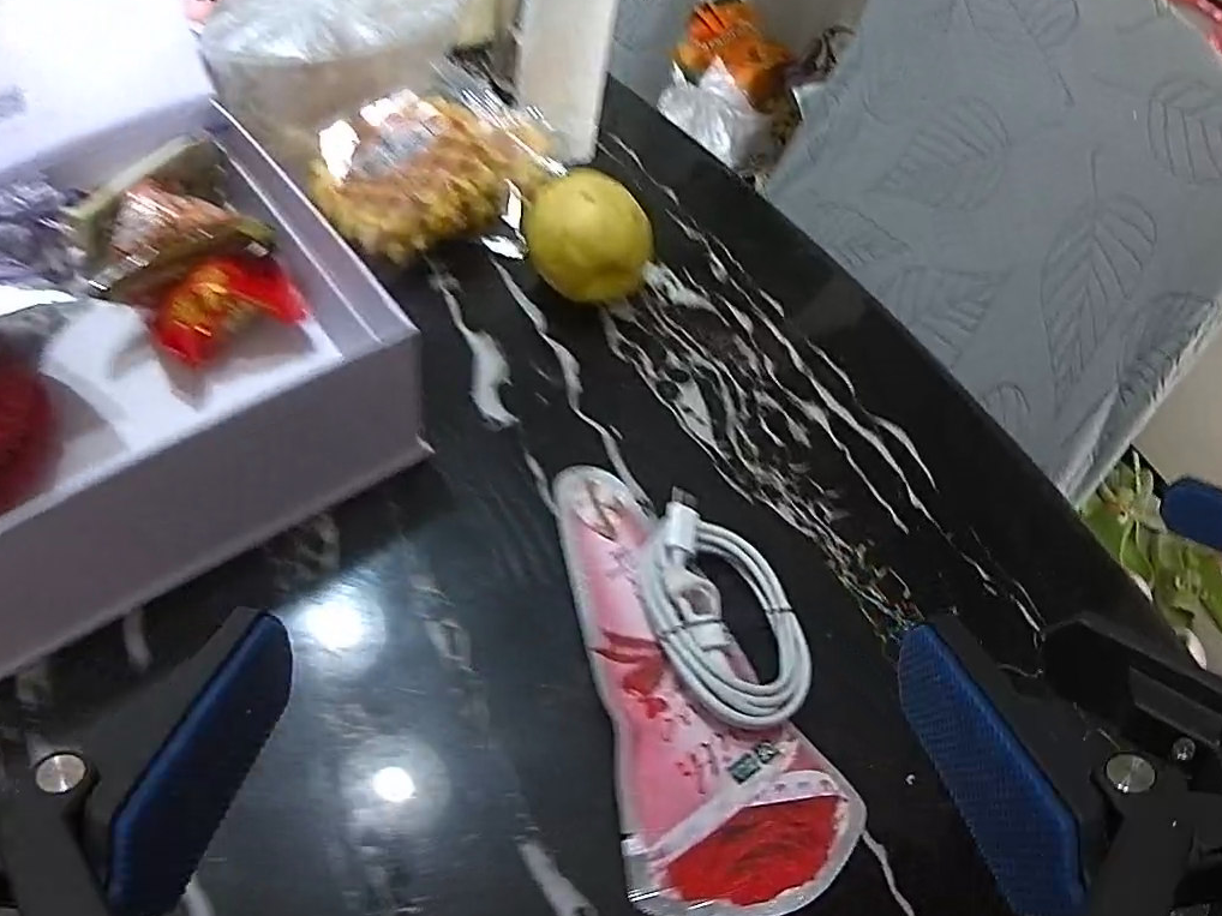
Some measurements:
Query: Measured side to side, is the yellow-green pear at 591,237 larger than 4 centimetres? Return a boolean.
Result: true
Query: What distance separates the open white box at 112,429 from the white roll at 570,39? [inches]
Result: 11.8 inches
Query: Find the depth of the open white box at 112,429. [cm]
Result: 24.2 centimetres
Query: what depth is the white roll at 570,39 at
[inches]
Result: 14.5 inches
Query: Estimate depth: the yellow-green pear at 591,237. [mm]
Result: 294 millimetres
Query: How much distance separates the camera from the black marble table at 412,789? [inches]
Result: 7.0 inches
